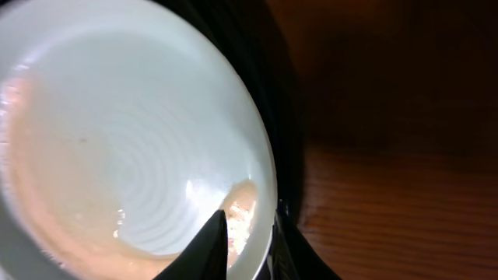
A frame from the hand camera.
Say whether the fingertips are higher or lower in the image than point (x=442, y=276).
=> higher
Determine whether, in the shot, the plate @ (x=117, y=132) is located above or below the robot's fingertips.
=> above
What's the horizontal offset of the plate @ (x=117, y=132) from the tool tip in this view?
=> 7.8 centimeters to the left
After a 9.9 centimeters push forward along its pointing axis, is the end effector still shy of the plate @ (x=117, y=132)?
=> no
